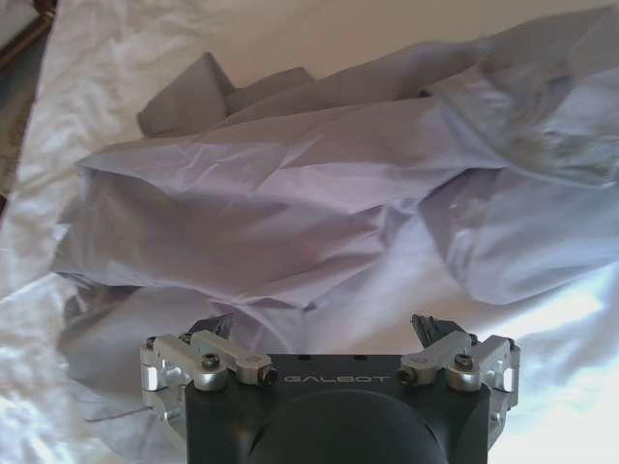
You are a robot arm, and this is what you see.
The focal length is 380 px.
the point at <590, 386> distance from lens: 23.1 cm
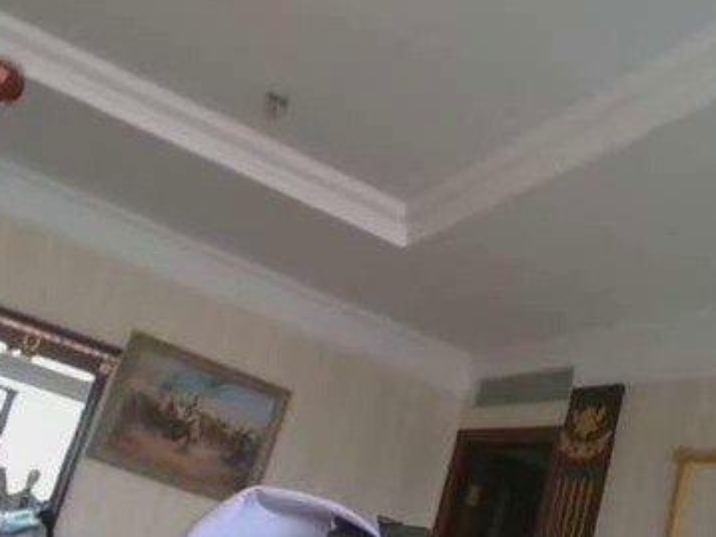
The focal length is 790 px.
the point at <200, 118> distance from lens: 282.1 cm
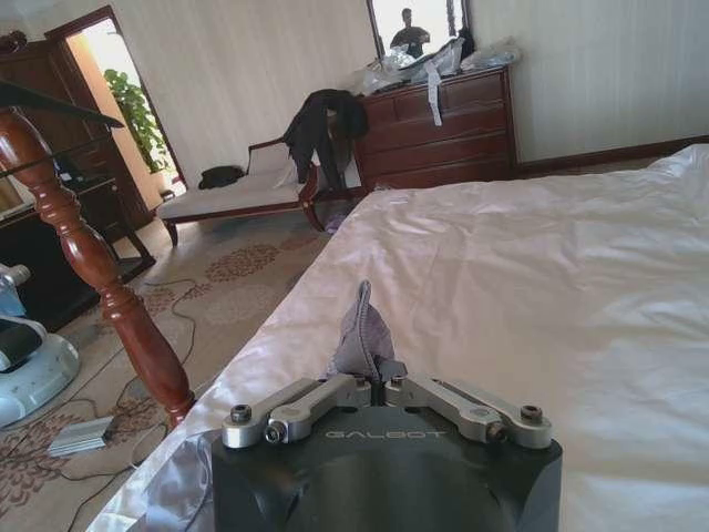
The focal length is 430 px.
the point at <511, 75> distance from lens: 316.2 cm
